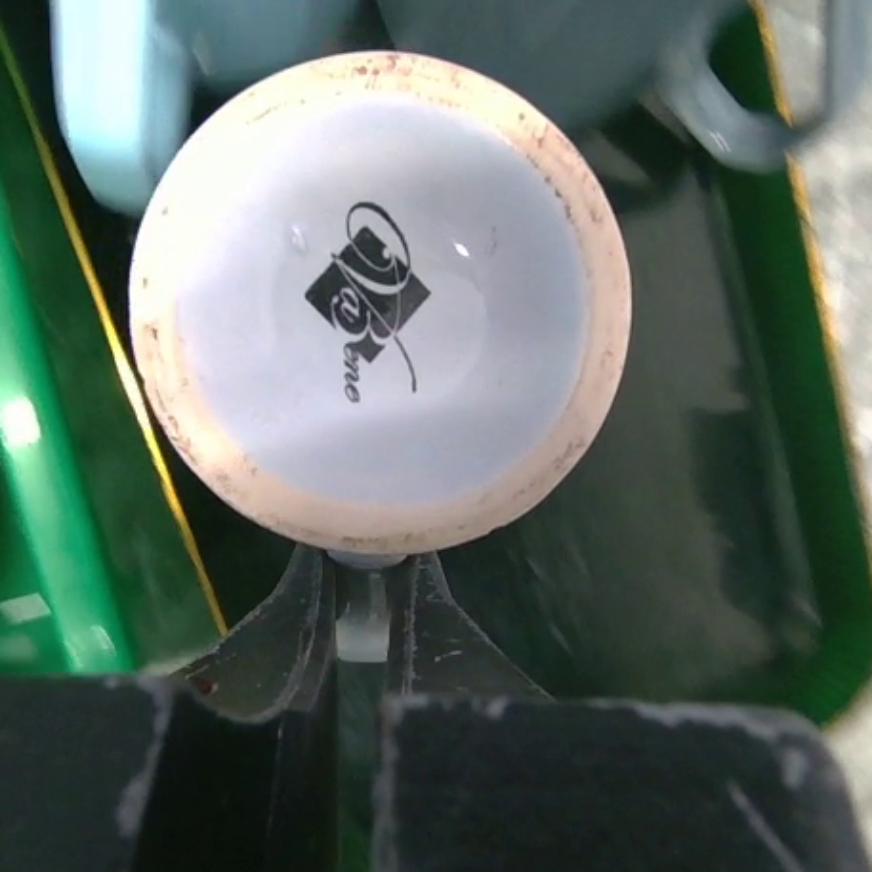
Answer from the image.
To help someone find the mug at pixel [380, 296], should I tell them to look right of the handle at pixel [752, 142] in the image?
no
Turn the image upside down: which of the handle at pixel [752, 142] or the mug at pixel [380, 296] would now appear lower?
the handle
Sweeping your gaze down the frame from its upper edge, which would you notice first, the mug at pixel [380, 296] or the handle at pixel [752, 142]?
the handle
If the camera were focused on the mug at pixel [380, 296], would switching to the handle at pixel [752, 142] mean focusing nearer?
no
